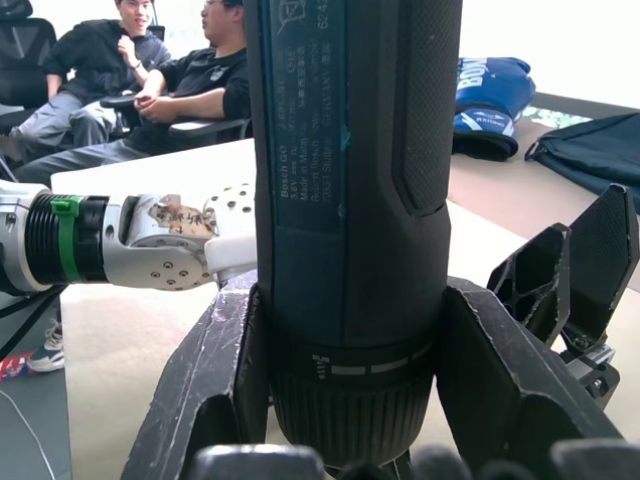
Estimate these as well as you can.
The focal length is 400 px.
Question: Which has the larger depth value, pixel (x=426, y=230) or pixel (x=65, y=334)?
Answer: Pixel (x=65, y=334).

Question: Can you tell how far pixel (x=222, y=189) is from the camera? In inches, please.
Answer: 10.4 inches.

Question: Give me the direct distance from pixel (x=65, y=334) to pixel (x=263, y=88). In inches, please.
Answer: 11.5 inches.

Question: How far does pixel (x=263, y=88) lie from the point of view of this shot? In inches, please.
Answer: 2.5 inches.

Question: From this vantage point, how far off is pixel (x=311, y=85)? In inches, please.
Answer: 2.4 inches.

